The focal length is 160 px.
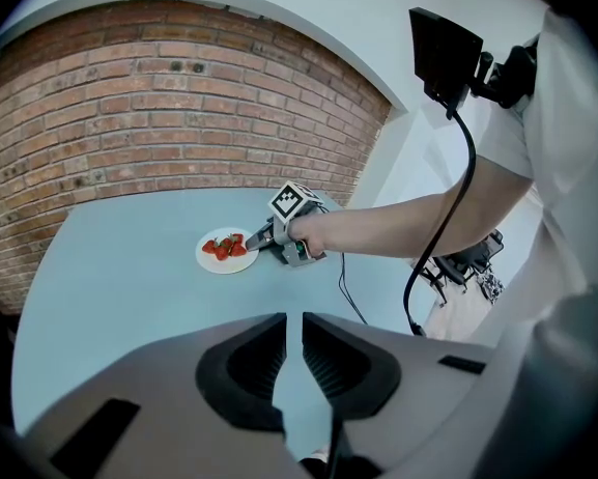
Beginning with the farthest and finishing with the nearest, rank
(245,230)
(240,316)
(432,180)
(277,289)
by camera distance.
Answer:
(432,180) > (245,230) > (277,289) > (240,316)

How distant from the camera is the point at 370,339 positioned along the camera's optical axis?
0.07 metres

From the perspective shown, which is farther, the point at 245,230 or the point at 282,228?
the point at 245,230

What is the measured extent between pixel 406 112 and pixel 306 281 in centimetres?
113.3

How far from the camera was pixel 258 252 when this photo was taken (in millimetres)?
380

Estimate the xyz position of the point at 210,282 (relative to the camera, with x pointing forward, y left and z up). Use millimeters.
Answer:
(289, 180, -89)

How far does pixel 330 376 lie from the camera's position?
78 millimetres

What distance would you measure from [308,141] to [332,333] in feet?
2.60

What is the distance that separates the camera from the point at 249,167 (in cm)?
61.5

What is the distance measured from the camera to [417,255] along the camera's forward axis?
21.8 centimetres

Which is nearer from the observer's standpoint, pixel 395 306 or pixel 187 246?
pixel 187 246

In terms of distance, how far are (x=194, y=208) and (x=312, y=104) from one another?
25.30 inches

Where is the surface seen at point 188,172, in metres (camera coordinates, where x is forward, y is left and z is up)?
(0.487, 0.415, 0.253)

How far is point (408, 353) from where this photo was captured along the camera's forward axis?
0.05 meters

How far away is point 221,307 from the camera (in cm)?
25.8

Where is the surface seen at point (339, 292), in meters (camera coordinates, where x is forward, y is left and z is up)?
(0.366, -0.099, -0.130)

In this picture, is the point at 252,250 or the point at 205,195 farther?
the point at 205,195

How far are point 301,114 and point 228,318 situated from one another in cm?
76.5

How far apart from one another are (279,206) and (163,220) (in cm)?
36.2

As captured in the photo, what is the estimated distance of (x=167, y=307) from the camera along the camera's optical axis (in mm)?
218

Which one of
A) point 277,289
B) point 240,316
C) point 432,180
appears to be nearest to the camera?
point 240,316

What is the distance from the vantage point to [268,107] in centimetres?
48.8

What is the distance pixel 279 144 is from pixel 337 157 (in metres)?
0.38
